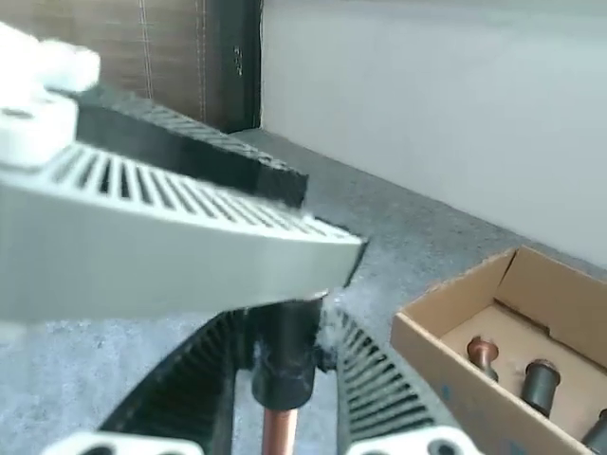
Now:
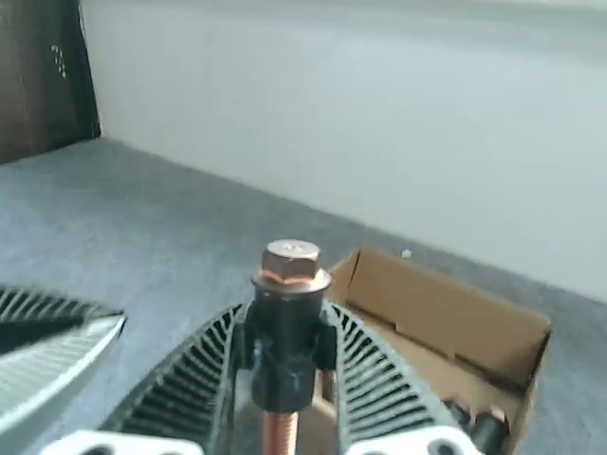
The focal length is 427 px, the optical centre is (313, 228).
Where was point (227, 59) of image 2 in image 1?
[390, 58]
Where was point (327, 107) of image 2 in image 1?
[489, 107]
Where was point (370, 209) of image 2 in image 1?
[521, 215]
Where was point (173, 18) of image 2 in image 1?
[344, 21]
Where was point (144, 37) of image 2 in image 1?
[314, 38]
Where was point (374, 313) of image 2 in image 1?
[524, 315]
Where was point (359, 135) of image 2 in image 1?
[521, 137]
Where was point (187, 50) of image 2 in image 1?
[352, 51]
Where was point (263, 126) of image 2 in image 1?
[416, 124]
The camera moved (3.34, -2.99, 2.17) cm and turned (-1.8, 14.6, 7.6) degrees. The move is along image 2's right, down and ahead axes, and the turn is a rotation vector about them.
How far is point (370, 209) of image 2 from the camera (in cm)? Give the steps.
Same point in image 1: (521, 215)
Lens distortion: small
With the camera's turn undone = (521, 215) rotated by (1.8, -14.6, -7.6) degrees = (395, 185)
Parallax in x = 395 - 370 = 25 px
Pixels from centre = 395 - 313 = 82 px
Depth = (focal length × move right - pixels from centre × move ahead) / parallax = (427 × 3.34 - 82 × 2.17) / 25 = (1426.18 - 177.94) / 25 = 1248.24 / 25 = 49.9 cm
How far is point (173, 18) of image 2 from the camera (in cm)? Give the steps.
Same point in image 1: (344, 21)
Lens distortion: small
With the camera's turn undone = (344, 21) rotated by (1.8, -14.6, -7.6) degrees = (204, 4)
Parallax in x = 204 - 173 = 31 px
Pixels from centre = 204 - 313 = -109 px
Depth = (focal length × move right - pixels from centre × move ahead) / parallax = (427 × 3.34 - (-109) × 2.17) / 31 = (1426.18 - (-236.53)) / 31 = 1662.71 / 31 = 53.6 cm
